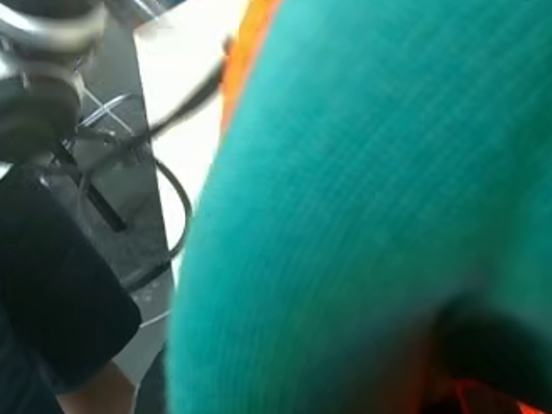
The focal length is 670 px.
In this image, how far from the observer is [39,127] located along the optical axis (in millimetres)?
318

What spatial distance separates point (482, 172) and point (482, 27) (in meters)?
0.014

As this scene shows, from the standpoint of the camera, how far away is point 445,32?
5.8cm

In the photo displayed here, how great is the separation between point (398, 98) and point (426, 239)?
1.2cm

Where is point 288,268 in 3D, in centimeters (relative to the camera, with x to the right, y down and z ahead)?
(0.1, 0.5, 5.3)

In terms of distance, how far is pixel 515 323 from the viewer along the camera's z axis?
0.203 ft

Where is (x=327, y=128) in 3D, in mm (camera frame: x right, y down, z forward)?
(4, -6, 54)

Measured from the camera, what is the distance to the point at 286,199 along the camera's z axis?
0.054 metres

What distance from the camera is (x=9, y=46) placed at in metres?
0.298

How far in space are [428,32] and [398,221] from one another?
17 mm

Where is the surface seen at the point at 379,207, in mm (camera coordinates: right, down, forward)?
(8, 0, 54)

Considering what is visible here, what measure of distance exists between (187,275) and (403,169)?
0.79 inches

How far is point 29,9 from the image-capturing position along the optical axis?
283mm

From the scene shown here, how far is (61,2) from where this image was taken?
11.08 inches

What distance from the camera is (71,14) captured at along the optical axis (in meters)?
0.287

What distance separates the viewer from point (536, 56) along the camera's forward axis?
0.060 m
